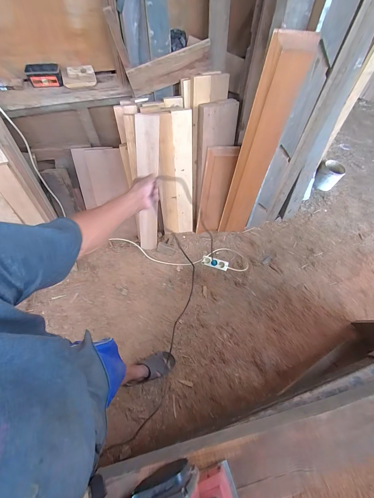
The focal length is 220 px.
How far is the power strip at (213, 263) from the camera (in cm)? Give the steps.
Edge pixels: (202, 259), (228, 267)
Real size ~ 16.6 cm
Size in pixels = sqrt((228 - 202)**2 + (267 - 259)**2) = 27 px
Distance from the camera = focal length * real size / size in pixels = 220 * 16.6 / 27 = 135.3 cm
